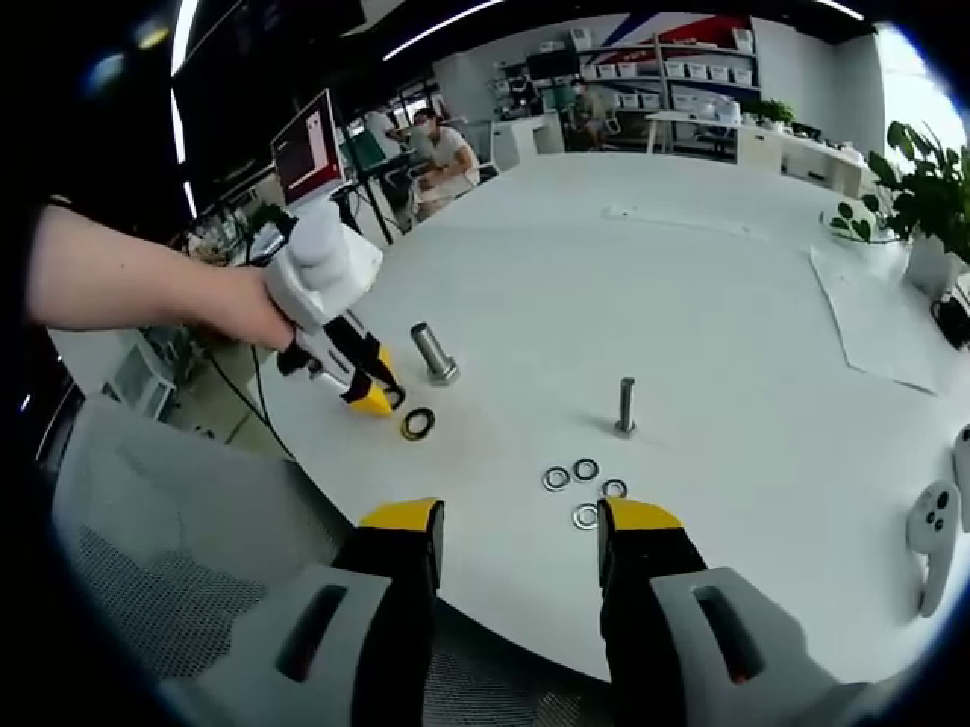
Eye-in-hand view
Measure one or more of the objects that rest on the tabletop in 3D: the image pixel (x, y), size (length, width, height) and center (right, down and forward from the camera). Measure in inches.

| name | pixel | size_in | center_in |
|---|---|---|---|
| metal bolt | [625, 424] | [0.5, 0.4, 2.3] | [3.9, 1.4, 8.2] |

